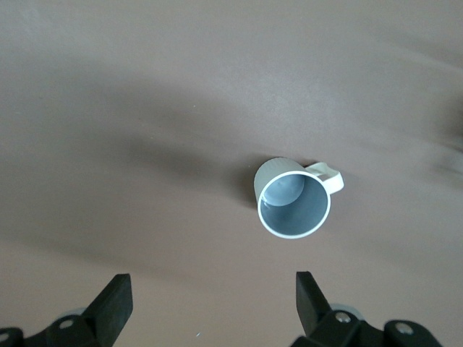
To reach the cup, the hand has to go right.
